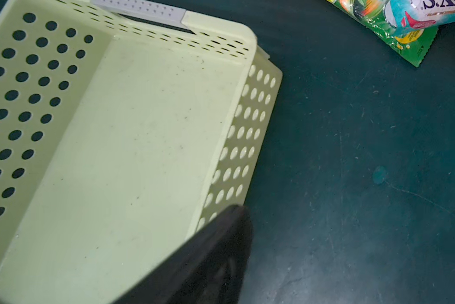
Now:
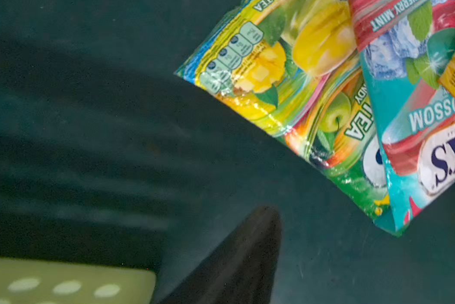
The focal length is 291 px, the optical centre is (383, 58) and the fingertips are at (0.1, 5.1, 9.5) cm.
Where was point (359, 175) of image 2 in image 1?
[382, 20]
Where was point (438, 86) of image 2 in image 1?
out of view
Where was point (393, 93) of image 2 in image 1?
out of view
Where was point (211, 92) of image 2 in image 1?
out of view
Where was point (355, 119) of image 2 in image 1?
out of view
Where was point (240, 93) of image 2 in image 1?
out of view
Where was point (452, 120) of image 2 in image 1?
out of view
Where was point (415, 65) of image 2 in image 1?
out of view
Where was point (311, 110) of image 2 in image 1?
out of view
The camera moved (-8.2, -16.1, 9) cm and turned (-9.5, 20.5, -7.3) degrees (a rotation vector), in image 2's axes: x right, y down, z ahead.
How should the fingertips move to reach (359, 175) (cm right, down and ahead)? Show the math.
Same point in image 1: (382, 20)
Lens distortion: small
With the camera's turn undone = (382, 20) rotated by (9.5, -20.5, 7.3) degrees = (280, -42)
Parallax in y = -42 - 175 = -217 px
Pixels from centre = -42 - 58 = -100 px
Depth = (focal length × move down - pixels from centre × move ahead) / parallax = (291 × (-16.1) - (-100) × 9) / (-217) = (-4685.1 - (-900)) / (-217) = -3785.1 / (-217) = 17.4 cm
Right of the camera ≈ -1.4 cm
Down from the camera ≈ 6.6 cm
From the fingertips = (right, down, depth) - fingertips = (-1.4, 6.6, 17.4) - (0.1, 5.1, 9.5) = (-1.5, 1.5, 7.9) cm
Between the fingers? no
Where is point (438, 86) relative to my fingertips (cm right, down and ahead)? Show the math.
Same point in image 1: out of view, so can't triangulate
Estimated depth ≈ 18.4 cm
Right of the camera ≈ 3.5 cm
Down from the camera ≈ 1.6 cm
From the fingertips = (right, down, depth) - fingertips = (3.5, 1.6, 18.4) - (0.1, 5.1, 9.5) = (3.4, -3.5, 8.9) cm
Between the fingers? no
